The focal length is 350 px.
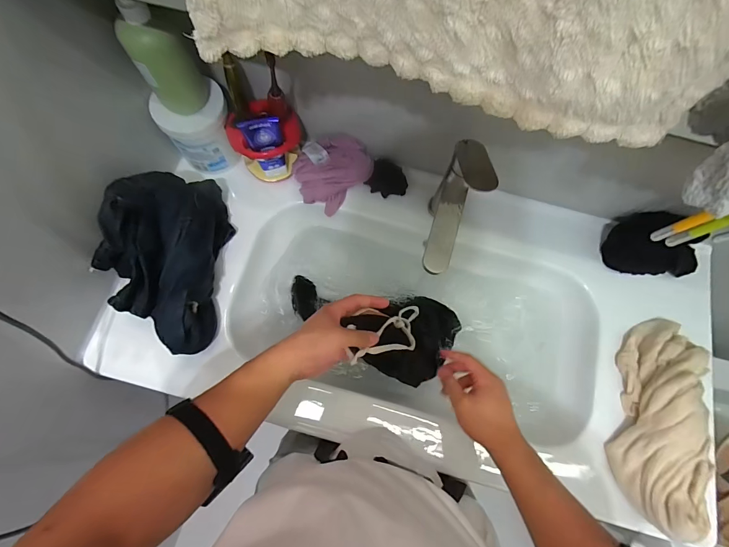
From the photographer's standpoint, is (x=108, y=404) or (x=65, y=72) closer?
(x=65, y=72)

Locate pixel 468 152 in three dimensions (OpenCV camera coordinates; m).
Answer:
(0.148, -0.172, 0.496)

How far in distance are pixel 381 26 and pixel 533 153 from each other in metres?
0.410

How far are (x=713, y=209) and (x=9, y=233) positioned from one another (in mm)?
704

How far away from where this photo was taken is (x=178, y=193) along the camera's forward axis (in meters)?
0.540

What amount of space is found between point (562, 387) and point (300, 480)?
49.7 cm

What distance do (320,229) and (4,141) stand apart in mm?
454

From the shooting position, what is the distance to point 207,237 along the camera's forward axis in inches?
21.85

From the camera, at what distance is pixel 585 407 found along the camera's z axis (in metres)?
0.589

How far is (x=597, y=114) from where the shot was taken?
24.6 cm

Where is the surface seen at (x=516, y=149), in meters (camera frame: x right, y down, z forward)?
(0.246, -0.200, 0.567)

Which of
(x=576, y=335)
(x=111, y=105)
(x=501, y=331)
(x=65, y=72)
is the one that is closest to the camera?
(x=65, y=72)

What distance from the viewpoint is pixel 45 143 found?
0.438m

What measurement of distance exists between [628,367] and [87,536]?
704 mm

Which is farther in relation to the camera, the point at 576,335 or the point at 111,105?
the point at 576,335

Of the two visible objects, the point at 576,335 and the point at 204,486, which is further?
the point at 576,335

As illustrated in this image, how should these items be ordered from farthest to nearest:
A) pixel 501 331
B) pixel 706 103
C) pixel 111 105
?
1. pixel 501 331
2. pixel 111 105
3. pixel 706 103

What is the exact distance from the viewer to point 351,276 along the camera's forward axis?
2.205 ft

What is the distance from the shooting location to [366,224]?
2.184 ft

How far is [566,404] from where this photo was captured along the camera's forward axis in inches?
24.15

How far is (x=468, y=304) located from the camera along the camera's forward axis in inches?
28.81

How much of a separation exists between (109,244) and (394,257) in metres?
0.455

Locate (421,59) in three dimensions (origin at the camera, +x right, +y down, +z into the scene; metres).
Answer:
(0.041, -0.155, 0.253)
